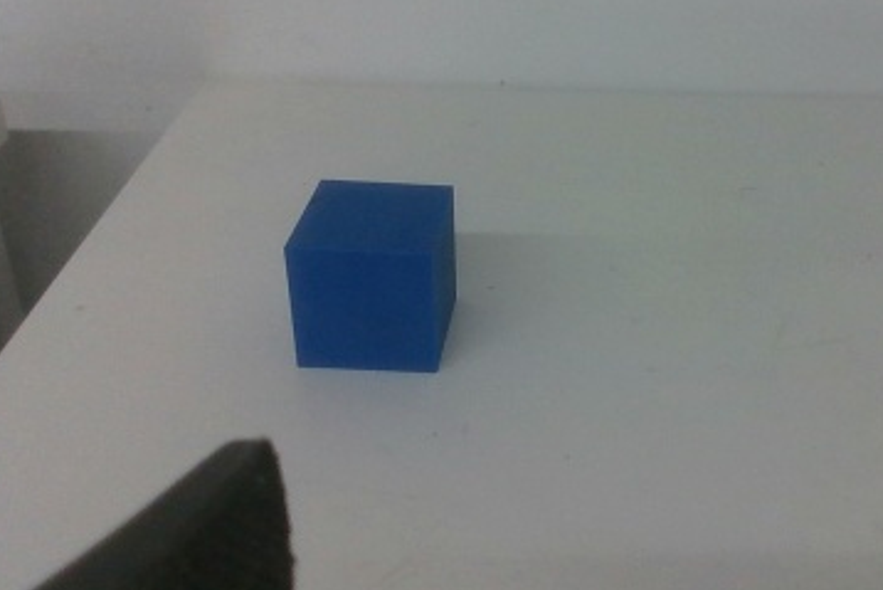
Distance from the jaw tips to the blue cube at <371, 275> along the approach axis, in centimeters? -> 25.5 centimeters
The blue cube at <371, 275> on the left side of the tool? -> Yes
